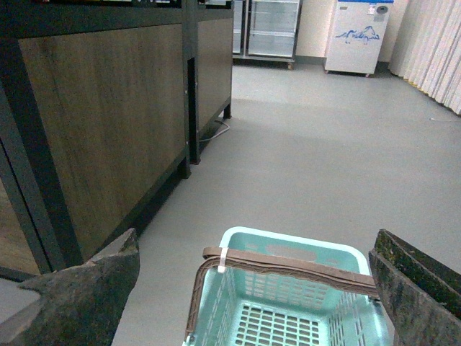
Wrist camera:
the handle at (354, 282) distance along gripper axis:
18 cm
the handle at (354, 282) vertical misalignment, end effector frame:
24 cm down
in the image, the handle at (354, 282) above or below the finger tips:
Below
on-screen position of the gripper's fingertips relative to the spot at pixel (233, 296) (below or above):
Above
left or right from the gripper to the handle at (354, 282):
Right
